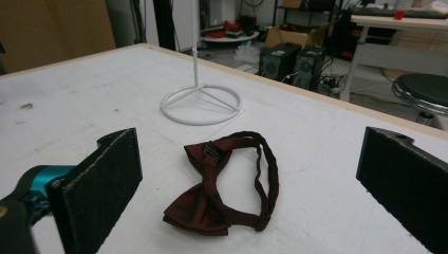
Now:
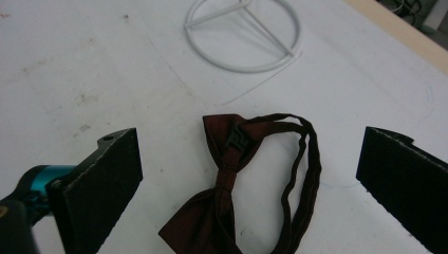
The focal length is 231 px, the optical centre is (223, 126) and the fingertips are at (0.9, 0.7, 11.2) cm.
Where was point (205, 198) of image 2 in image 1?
[195, 189]
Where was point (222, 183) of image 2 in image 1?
[207, 177]
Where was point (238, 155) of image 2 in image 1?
[214, 159]
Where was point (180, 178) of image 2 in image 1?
[173, 190]
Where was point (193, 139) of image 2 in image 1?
[179, 165]
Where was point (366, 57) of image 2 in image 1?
[286, 105]
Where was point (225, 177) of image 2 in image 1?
[208, 173]
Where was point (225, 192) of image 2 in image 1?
[211, 181]
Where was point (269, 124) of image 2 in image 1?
[232, 140]
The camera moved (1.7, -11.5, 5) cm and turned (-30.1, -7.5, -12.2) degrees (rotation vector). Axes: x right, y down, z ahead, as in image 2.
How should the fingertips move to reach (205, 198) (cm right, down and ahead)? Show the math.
In image 1: (195, 189)
Lens distortion: small
Corrected for the turn = (195, 189) rotated by (30.1, 7.5, 12.2) degrees = (226, 61)
Disparity in y = 61 - 198 = -137 px
Pixels from centre = 61 - 126 = -65 px
Depth = (focal length * move down - pixels from centre * move ahead) / disparity = (231 * (-11.5) - (-65) * 5) / (-137) = (-2656.5 - (-325)) / (-137) = -2331.5 / (-137) = 17.0 cm
Right of the camera = (x - centre x) * depth / focal length = (205 - 223) * 17.0 / 231 = -1.3 cm
Down from the camera = (y - centre y) * depth / focal length = (198 - 126) * 17.0 / 231 = 5.3 cm
From the fingertips = (right, down, depth) - fingertips = (-1.3, 5.3, 17.0) - (0.9, 0.7, 11.2) = (-2.2, 4.6, 5.8) cm
Between the fingers? no
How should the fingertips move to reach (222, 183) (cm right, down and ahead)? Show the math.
In image 1: (207, 177)
Lens distortion: small
Corrected for the turn = (207, 177) rotated by (30.1, 7.5, 12.2) degrees = (240, 52)
Disparity in y = 52 - 183 = -131 px
Pixels from centre = 52 - 126 = -74 px
Depth = (focal length * move down - pixels from centre * move ahead) / disparity = (231 * (-11.5) - (-74) * 5) / (-131) = (-2656.5 - (-370)) / (-131) = -2286.5 / (-131) = 17.5 cm
Right of the camera = (x - centre x) * depth / focal length = (222 - 223) * 17.5 / 231 = -0.1 cm
Down from the camera = (y - centre y) * depth / focal length = (183 - 126) * 17.5 / 231 = 4.3 cm
From the fingertips = (right, down, depth) - fingertips = (-0.1, 4.3, 17.5) - (0.9, 0.7, 11.2) = (-1.0, 3.6, 6.3) cm
Between the fingers? no
